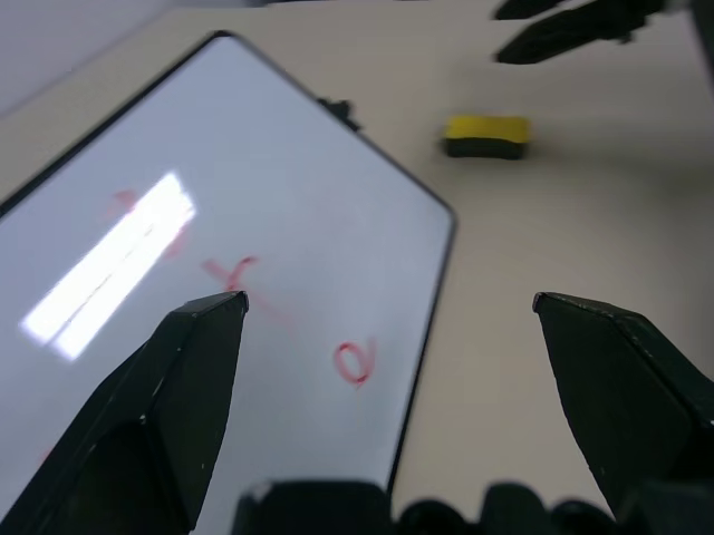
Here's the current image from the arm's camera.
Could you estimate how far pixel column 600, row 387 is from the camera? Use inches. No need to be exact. 3 inches
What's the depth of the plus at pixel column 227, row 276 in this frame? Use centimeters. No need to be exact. 22 centimeters
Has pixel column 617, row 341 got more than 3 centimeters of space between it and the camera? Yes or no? Yes
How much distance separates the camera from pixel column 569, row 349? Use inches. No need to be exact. 4 inches
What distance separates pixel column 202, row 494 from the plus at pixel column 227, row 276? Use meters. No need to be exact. 0.16 meters
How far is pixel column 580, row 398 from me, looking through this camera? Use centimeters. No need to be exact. 9 centimeters
